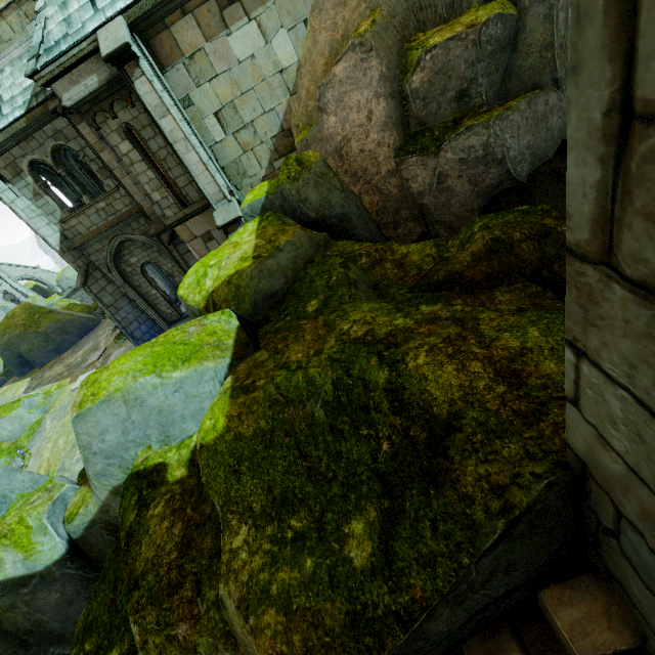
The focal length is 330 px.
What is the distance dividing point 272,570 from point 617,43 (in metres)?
2.82

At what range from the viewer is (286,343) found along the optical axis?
11.5 ft

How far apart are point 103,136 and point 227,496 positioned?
11231 millimetres

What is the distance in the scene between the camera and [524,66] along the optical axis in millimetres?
6035

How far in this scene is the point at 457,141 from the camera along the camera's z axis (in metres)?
5.94

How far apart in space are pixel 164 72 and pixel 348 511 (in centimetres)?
1085

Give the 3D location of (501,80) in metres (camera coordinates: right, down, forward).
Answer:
(3.23, -4.58, 6.07)

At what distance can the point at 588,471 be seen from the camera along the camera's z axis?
1.45 m

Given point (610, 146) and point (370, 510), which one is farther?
point (370, 510)

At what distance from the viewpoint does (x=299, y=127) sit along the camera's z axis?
7.89m

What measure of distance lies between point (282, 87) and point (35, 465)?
53.4ft

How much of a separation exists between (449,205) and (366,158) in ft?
6.83

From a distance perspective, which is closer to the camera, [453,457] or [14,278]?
[453,457]

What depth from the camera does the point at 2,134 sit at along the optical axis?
33.4 feet

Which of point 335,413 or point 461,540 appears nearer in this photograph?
point 461,540

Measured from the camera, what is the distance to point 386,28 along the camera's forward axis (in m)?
6.11

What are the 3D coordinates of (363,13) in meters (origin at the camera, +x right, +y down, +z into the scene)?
(0.69, -5.98, 6.25)

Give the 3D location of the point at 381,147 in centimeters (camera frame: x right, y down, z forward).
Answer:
(114, -381, 695)

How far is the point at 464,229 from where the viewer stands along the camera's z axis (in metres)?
4.20

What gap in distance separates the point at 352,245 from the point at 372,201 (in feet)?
8.30

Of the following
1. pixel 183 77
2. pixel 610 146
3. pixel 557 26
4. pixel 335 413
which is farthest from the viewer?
pixel 183 77

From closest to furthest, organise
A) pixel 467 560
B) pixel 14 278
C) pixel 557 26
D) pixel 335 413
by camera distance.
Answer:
pixel 467 560 → pixel 335 413 → pixel 557 26 → pixel 14 278

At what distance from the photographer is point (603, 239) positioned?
31.4 inches
